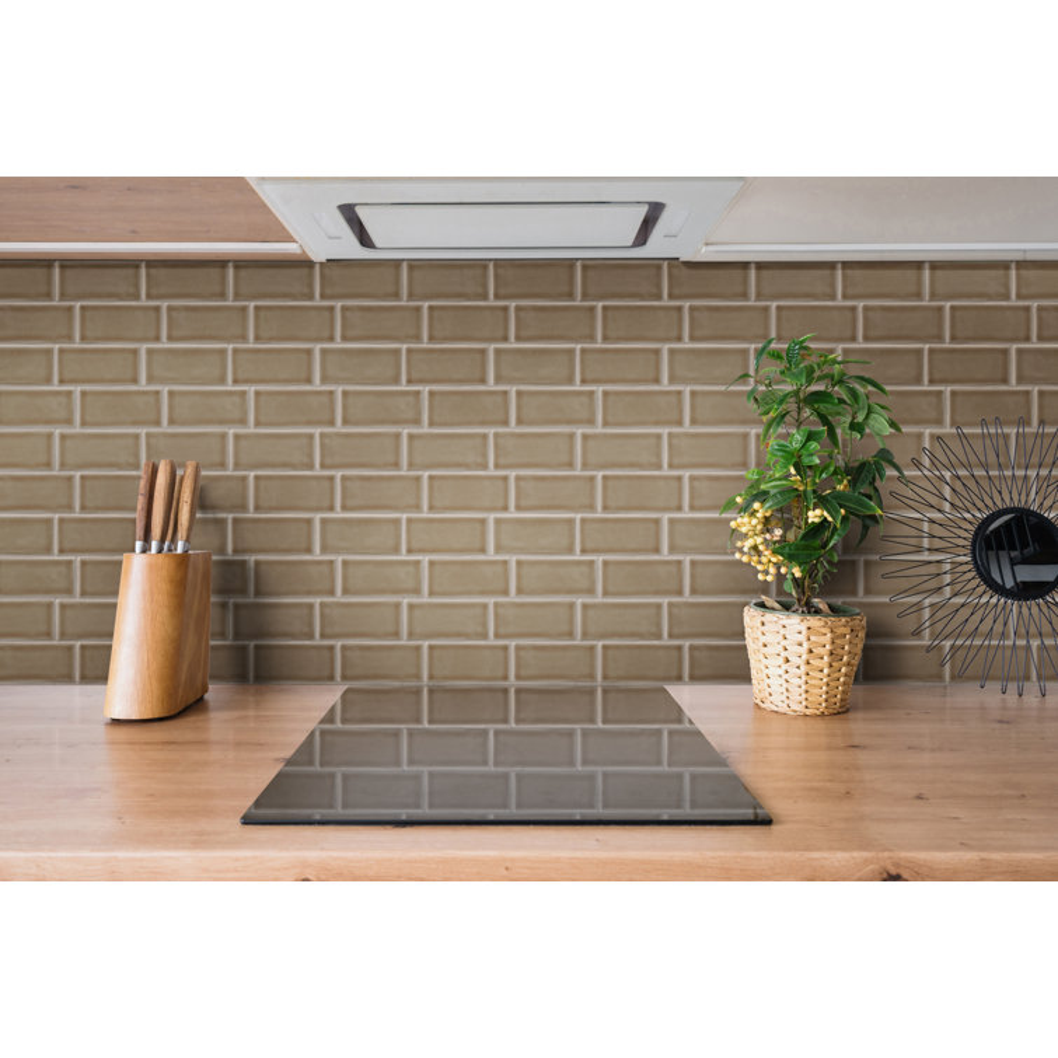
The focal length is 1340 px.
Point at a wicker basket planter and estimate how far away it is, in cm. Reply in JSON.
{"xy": [803, 659], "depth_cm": 181.9}
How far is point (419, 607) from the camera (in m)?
2.026
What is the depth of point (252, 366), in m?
2.010
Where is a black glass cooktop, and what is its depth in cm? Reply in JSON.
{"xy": [503, 761], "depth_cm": 164.6}
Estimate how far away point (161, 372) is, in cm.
200.8
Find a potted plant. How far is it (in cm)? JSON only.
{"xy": [807, 520], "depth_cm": 185.1}
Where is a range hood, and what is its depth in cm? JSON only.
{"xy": [498, 216], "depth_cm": 175.3}
